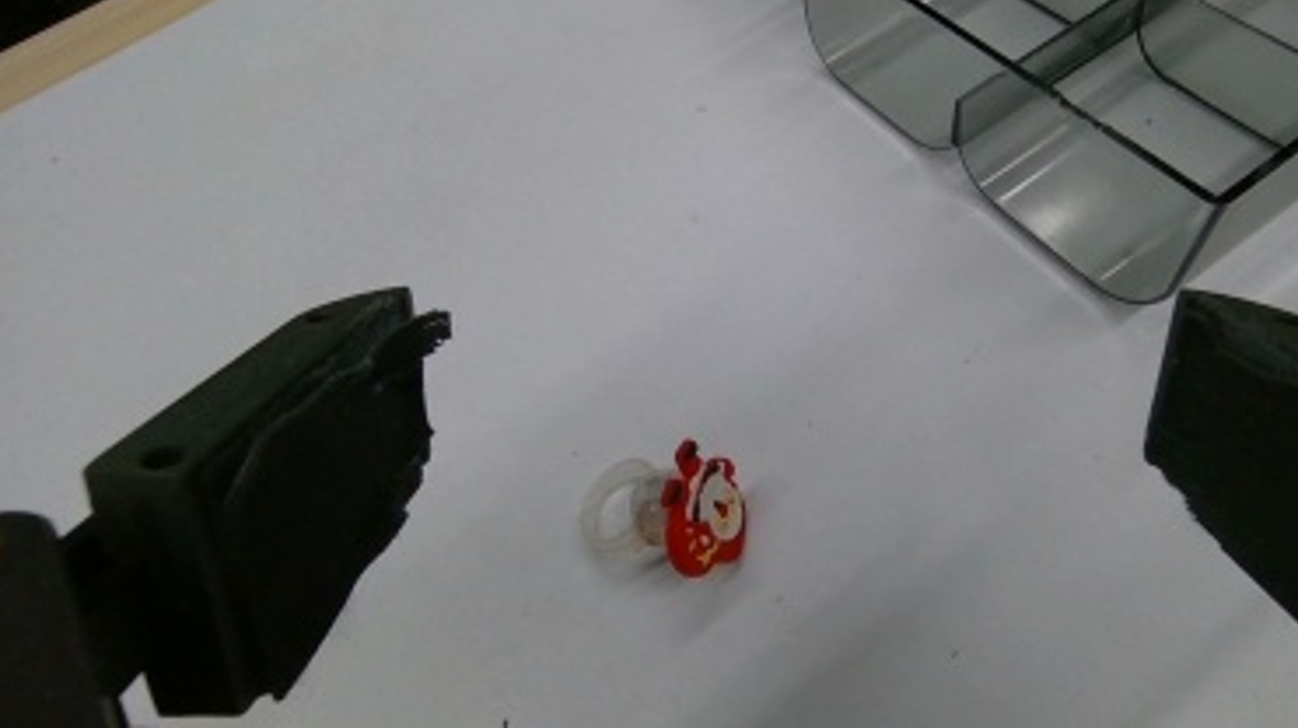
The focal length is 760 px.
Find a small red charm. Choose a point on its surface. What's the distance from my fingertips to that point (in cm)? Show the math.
Where the fingertips would meet: at (799, 321), depth ≈ 11.2 cm
Small red charm: at (701, 502), depth ≈ 14.6 cm
Forward = object depth − fingertip depth = 14.6 − 11.2 = 3.4 cm
Right of the fingertips ≈ -1.6 cm
Down from the fingertips ≈ 3.5 cm
Straight-line distance = √(forward² + right² + down²) = √(3.4² + (-1.6)² + 3.5²) = 5.1 cm
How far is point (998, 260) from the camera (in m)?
0.181
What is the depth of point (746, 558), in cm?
15.6
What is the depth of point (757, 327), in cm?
18.4
